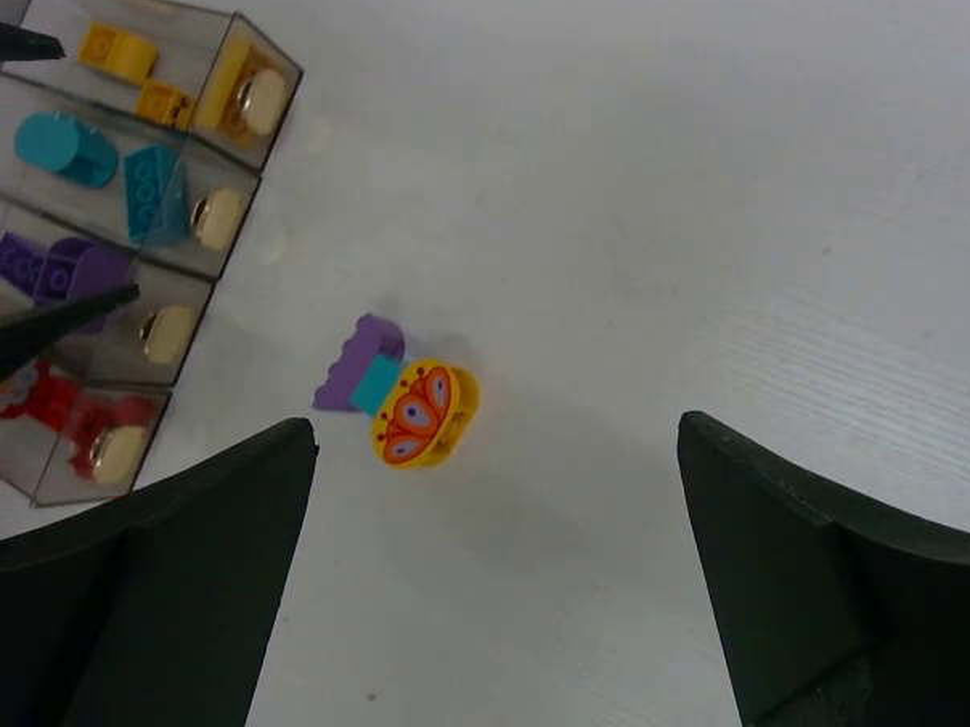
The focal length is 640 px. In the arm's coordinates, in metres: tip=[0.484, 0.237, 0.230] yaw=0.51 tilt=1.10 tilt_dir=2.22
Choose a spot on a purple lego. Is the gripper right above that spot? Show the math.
Purple lego: at (376, 337)
Going straight down, the gripper lands at: (615, 457)
Offset right in the picture ≈ -0.126 m
Offset up in the picture ≈ 0.068 m
Picture right, in the arm's axes = (cos(yaw), sin(yaw)) = (cos(0.51), sin(0.51)) = (0.873, 0.488)
Picture up, in the arm's axes = (-sin(yaw), cos(yaw)) = (-0.488, 0.873)
Move = offset right × picture right + offset up × picture up = -0.126 × (0.873, 0.488) + 0.068 × (-0.488, 0.873) = (-0.143, -0.002) m
New position = tip + move = (0.484, 0.237) + (-0.143, -0.002) = (0.341, 0.235) m
Distance to move = √((-0.143)² + (-0.002)²) = 0.143 m
Lined up (within 0.02 m)? 0.143 ≥ 0.02, so no
